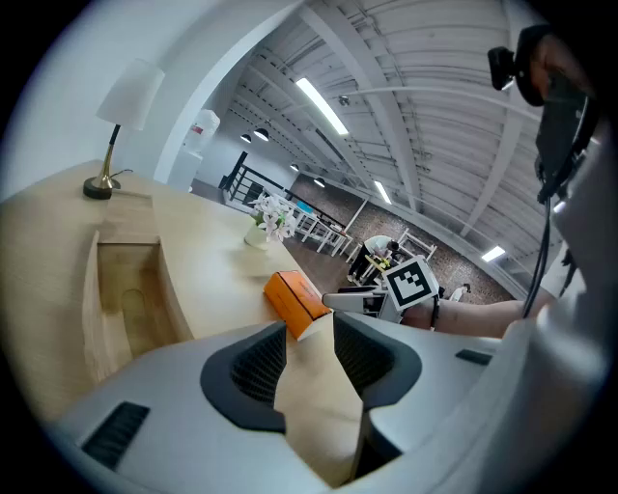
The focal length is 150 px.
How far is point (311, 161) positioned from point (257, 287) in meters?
5.51

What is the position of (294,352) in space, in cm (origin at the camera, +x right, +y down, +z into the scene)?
(-3.4, 21.9, 25.4)

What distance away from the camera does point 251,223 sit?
0.72m

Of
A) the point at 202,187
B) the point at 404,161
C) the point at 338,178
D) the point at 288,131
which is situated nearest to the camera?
the point at 404,161

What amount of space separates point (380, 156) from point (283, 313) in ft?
12.96

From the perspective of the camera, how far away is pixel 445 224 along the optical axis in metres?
3.39

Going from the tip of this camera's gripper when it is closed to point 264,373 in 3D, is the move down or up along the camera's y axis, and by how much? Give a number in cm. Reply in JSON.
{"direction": "down", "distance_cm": 2.8}

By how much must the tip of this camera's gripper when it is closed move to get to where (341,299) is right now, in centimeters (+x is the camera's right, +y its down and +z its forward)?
(4.4, 4.0, 12.5)

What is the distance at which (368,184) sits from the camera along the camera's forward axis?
4.47 metres

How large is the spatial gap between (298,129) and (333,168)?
172.6cm

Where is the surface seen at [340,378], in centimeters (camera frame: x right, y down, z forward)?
(6.4, 28.8, 24.3)

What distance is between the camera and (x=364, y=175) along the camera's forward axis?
164.21 inches

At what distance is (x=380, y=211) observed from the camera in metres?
4.42

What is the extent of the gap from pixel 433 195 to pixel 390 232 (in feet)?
5.38

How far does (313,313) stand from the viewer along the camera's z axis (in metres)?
0.28

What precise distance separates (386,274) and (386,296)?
0.111ft

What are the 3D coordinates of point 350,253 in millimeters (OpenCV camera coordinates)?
(1291, 288, 4670)

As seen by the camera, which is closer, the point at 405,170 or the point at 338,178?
the point at 405,170

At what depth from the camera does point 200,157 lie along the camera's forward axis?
1133 mm

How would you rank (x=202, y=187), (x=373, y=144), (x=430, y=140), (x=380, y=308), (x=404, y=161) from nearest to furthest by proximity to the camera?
(x=380, y=308) < (x=430, y=140) < (x=404, y=161) < (x=373, y=144) < (x=202, y=187)

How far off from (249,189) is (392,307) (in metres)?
4.00

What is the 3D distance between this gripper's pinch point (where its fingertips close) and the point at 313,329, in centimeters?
24.2

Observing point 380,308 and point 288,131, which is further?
point 288,131

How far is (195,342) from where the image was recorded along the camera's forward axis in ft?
0.20

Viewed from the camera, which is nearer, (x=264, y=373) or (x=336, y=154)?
(x=264, y=373)

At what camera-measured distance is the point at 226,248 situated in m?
0.42

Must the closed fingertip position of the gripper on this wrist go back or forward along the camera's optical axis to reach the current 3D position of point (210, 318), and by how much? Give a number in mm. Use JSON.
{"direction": "forward", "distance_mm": 102}
